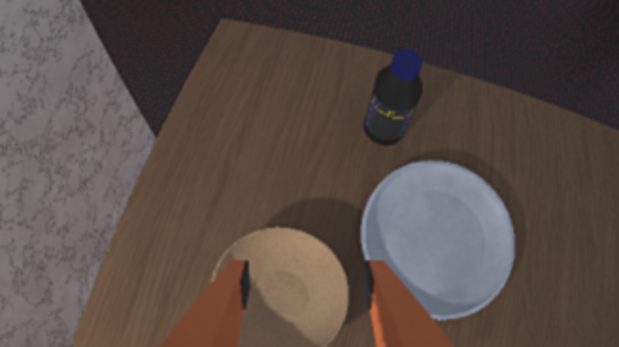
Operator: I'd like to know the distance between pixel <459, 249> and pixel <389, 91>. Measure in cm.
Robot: 19.2
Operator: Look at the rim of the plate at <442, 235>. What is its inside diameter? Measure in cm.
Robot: 17.1
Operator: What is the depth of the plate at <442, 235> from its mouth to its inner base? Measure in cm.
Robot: 1.8
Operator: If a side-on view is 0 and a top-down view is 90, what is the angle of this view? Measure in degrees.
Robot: 65
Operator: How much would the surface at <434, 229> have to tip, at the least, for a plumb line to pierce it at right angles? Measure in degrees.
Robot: 0
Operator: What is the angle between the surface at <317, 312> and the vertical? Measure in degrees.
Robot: 59
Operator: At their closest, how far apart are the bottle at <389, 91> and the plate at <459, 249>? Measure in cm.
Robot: 3.8
